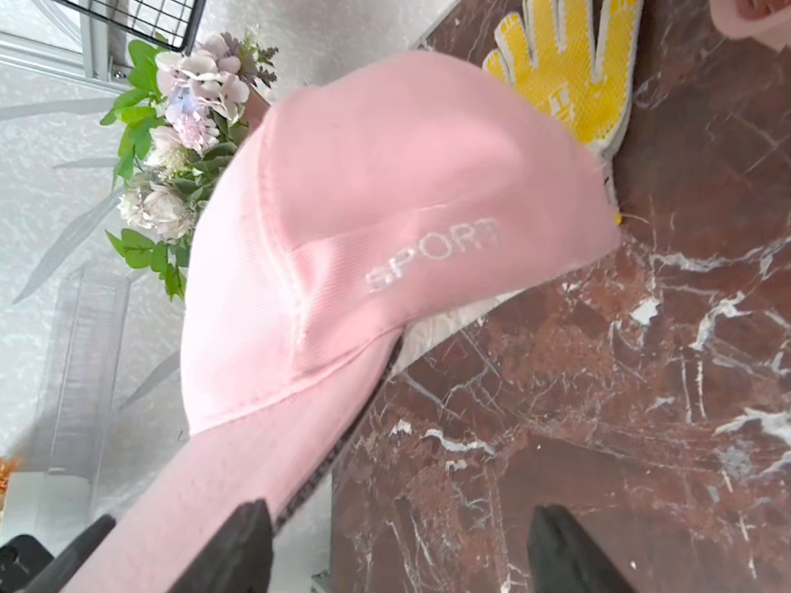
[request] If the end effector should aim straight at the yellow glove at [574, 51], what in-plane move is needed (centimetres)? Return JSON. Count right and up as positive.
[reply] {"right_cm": 14.2, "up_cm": 5.5}
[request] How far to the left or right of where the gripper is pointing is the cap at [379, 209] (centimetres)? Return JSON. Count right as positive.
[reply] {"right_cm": -0.6}
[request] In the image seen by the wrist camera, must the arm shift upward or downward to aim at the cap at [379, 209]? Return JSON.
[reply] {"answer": "up"}
